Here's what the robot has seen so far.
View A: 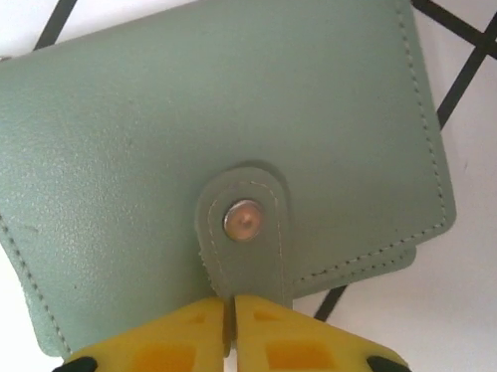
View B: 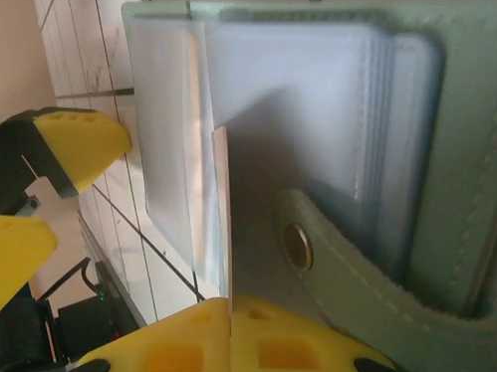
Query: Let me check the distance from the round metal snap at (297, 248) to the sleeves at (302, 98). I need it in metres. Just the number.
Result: 0.030
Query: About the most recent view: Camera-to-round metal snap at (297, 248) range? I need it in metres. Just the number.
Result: 0.083
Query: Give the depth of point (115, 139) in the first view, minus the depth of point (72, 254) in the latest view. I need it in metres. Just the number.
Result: -0.643
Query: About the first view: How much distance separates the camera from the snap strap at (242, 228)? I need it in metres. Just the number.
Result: 0.088
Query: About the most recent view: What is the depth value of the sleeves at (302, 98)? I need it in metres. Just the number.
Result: 0.077
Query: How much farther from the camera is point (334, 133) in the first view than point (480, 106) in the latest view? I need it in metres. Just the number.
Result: 0.038
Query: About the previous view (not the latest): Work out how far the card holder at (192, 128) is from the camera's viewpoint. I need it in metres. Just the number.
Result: 0.087
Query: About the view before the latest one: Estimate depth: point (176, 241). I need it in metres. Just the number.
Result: 0.090
